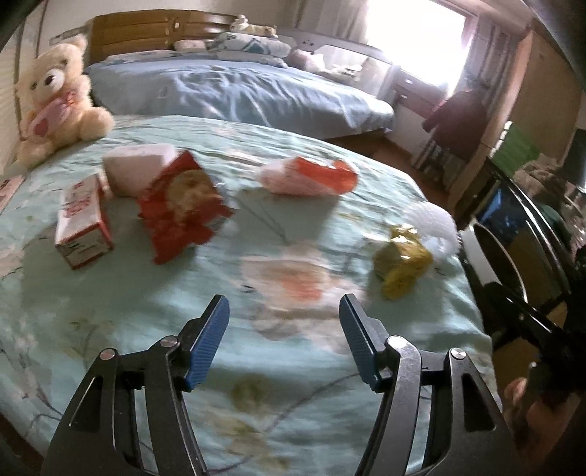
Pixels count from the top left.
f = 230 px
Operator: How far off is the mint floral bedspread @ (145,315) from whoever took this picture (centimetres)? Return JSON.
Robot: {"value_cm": 12.9}
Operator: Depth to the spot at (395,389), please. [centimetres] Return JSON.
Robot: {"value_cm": 5.0}
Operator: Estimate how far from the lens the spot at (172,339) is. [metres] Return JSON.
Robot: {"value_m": 0.073}
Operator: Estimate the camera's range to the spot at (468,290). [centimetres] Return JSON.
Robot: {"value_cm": 23.0}
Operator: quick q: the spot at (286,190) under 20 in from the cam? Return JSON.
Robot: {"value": true}
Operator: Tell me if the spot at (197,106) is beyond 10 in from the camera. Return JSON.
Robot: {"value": true}
